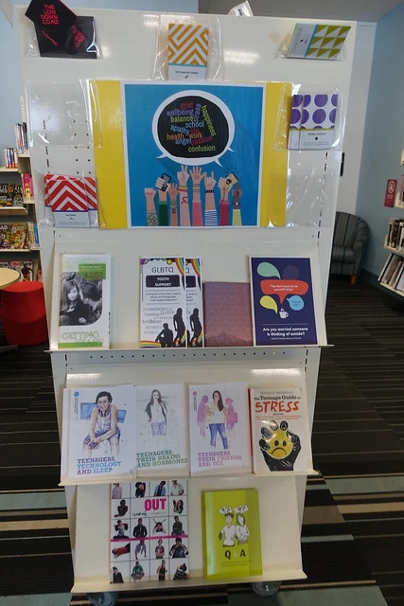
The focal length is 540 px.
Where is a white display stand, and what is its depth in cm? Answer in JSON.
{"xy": [130, 244], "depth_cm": 137.2}
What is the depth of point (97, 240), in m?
1.36
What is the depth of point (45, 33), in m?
1.21
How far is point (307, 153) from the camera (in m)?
1.35
